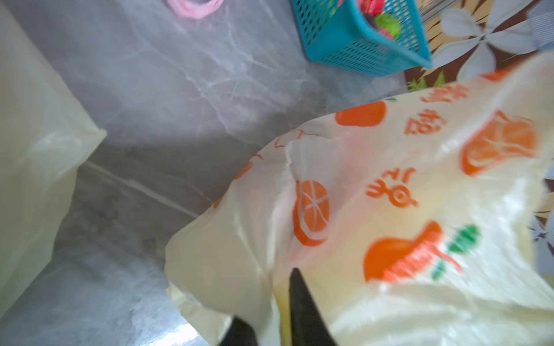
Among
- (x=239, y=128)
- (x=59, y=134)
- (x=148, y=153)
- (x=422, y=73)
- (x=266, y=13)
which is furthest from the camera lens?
(x=422, y=73)

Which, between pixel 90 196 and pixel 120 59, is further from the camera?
pixel 120 59

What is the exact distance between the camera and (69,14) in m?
0.148

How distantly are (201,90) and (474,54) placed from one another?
2.579ft

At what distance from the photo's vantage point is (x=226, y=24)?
237 mm

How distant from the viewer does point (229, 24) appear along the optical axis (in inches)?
9.44

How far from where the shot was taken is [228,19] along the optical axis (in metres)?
0.241

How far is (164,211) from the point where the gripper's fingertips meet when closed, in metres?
0.117

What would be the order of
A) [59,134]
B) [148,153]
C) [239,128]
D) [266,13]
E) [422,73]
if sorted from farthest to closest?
[422,73] → [266,13] → [239,128] → [148,153] → [59,134]

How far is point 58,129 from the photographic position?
0.091m

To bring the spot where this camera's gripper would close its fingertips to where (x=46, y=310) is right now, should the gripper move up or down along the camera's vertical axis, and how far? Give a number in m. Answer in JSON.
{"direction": "down", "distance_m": 0.029}

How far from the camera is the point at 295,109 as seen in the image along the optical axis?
11.30 inches

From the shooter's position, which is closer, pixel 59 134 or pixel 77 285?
pixel 59 134

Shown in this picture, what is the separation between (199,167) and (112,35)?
12.4 centimetres

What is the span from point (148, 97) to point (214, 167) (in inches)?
3.17

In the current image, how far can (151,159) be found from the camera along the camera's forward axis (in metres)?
0.165

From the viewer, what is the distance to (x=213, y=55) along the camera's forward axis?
0.219 m

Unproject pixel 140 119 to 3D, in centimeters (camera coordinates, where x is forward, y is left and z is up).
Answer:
(16.5, 11.4, 4.1)

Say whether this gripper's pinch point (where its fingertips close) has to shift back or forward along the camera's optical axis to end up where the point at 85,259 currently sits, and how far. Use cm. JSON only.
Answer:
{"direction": "forward", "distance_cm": 3.6}

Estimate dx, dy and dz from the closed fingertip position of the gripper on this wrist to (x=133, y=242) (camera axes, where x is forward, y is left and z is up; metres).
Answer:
(0.052, 0.108, 0.000)

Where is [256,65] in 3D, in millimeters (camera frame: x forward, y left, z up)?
(256, 25, 131)

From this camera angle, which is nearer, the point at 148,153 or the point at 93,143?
the point at 93,143

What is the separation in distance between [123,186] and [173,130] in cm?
5.9

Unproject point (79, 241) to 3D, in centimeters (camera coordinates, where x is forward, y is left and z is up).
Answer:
(13.1, 13.2, -4.5)

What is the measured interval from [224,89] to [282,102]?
0.282ft

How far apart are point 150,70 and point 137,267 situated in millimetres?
157

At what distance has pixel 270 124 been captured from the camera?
252 mm
